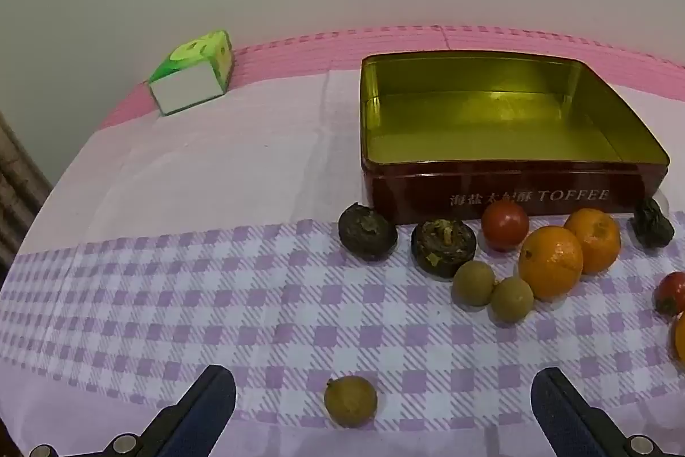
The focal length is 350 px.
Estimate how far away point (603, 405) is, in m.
0.158
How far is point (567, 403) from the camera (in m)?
0.080
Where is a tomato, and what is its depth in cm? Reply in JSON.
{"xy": [505, 223], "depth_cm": 20.3}
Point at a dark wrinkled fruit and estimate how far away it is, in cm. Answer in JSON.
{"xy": [366, 233], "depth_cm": 21.0}
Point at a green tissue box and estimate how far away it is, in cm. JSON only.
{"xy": [191, 76], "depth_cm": 35.0}
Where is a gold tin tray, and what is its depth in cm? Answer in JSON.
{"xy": [458, 130], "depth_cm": 29.4}
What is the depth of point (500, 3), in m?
0.412
